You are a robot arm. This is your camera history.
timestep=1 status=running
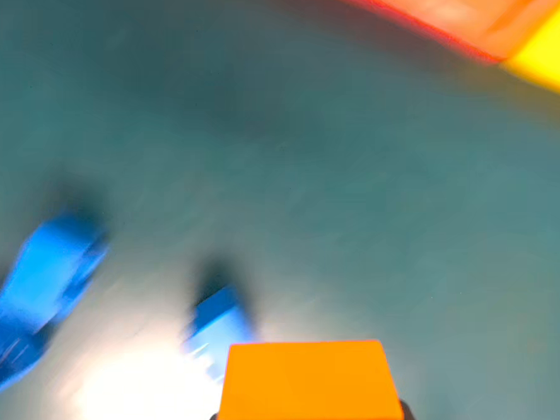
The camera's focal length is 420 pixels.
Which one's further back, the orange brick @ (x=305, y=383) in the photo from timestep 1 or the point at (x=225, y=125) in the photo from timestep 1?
The point at (x=225, y=125) in the photo from timestep 1.
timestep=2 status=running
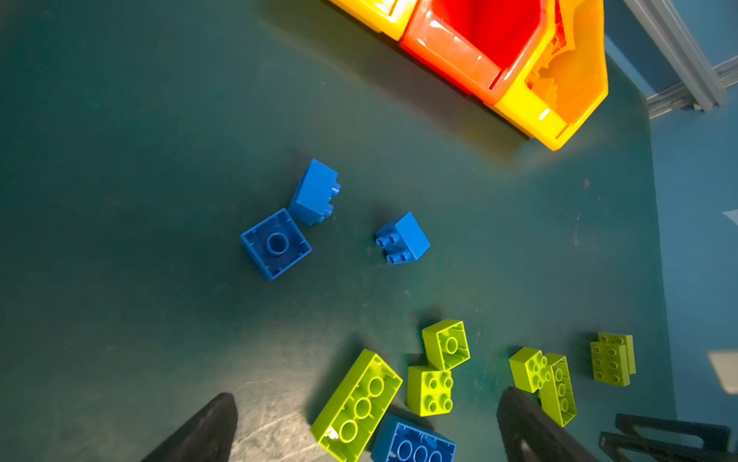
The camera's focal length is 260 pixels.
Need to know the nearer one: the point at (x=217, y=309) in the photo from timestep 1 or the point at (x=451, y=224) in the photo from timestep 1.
The point at (x=217, y=309) in the photo from timestep 1.
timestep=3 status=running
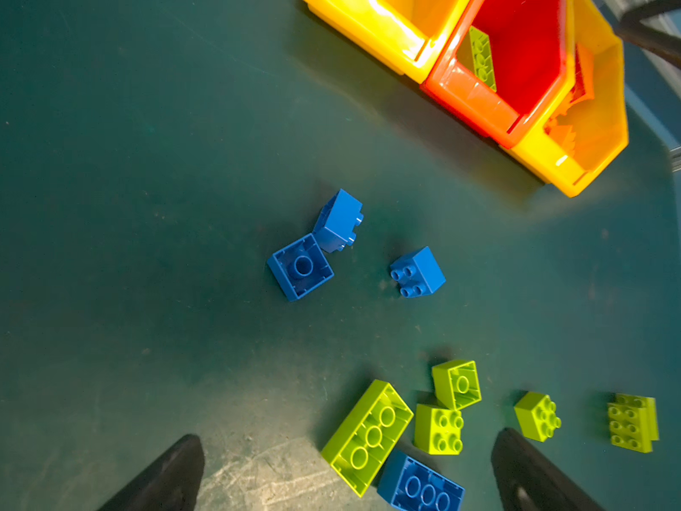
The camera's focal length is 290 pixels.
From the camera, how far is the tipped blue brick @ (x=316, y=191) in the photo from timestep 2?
Around 169 mm.
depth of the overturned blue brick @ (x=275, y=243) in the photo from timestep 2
Around 168 mm.
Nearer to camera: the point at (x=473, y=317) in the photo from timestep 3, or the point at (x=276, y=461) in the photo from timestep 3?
The point at (x=276, y=461) in the photo from timestep 3.
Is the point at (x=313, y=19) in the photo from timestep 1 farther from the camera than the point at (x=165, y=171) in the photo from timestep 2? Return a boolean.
True
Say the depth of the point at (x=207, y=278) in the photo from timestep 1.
Around 217 mm.
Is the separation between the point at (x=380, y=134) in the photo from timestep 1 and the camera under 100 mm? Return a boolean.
False
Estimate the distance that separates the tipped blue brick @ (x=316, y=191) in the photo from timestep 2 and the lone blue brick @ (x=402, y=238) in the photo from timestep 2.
Around 73 mm.
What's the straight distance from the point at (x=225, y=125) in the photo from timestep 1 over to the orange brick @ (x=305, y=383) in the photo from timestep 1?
Around 147 mm.
